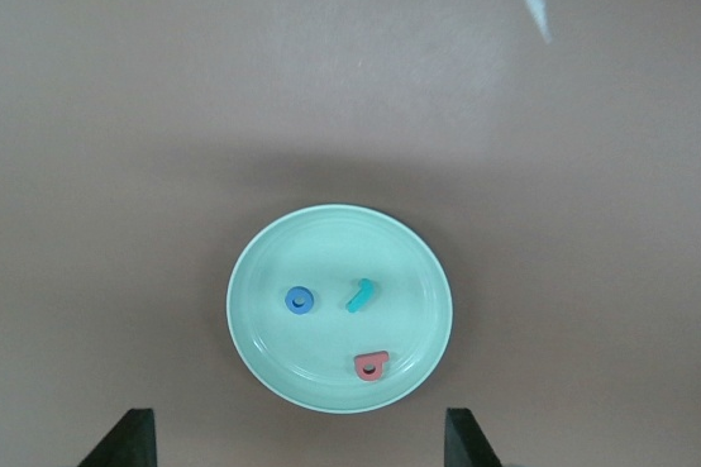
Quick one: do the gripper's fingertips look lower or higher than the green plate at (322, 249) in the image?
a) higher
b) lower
b
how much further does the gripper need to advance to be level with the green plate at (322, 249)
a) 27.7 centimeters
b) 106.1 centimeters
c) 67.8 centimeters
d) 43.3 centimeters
a
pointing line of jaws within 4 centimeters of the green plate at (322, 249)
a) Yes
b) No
a
